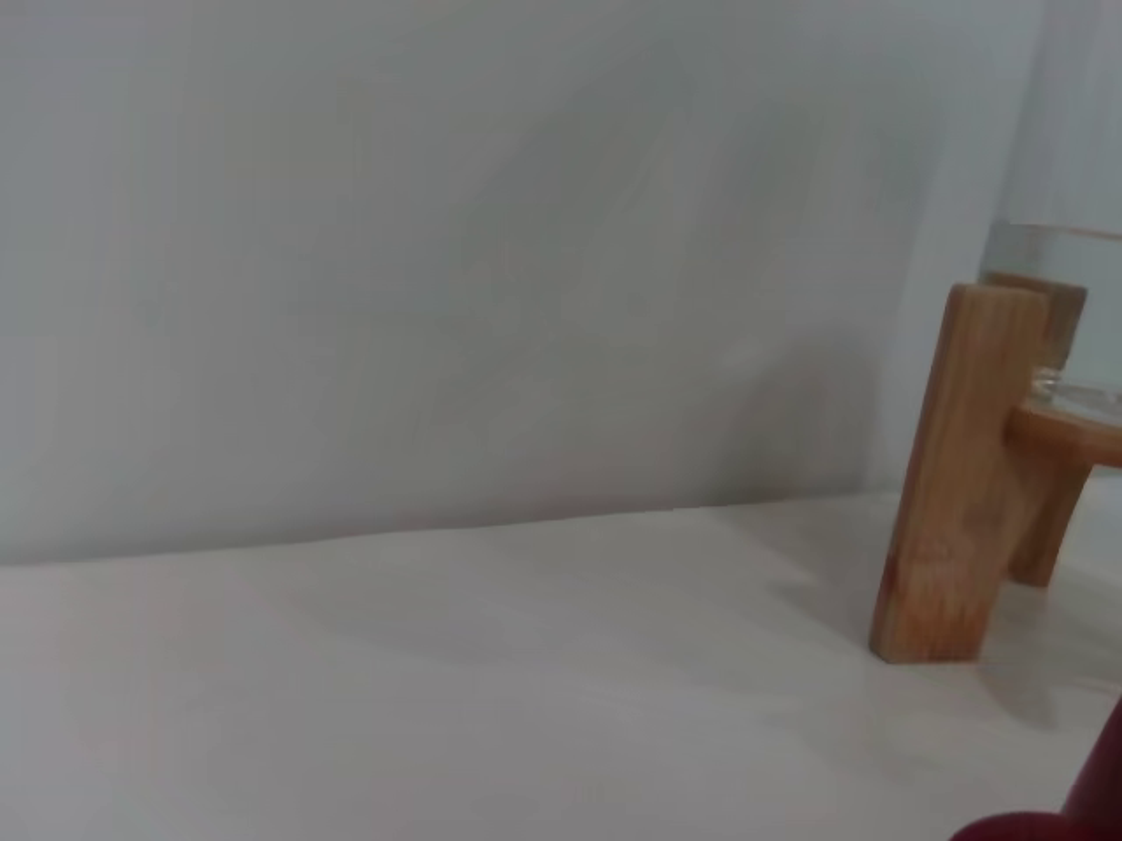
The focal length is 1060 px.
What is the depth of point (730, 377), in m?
0.540
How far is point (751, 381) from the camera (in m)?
0.549
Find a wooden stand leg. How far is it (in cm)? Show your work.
Location: (975, 491)
Endpoints: (938, 659), (1024, 291)
Size in the image = sqrt((1024 - 938)^2 + (659 - 291)^2) = 378 px
True size ≈ 13.9 cm
Depth = focal length * true size / size in the image = 1060 * 13.9 / 378 = 39.0 cm
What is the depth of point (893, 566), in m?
0.394
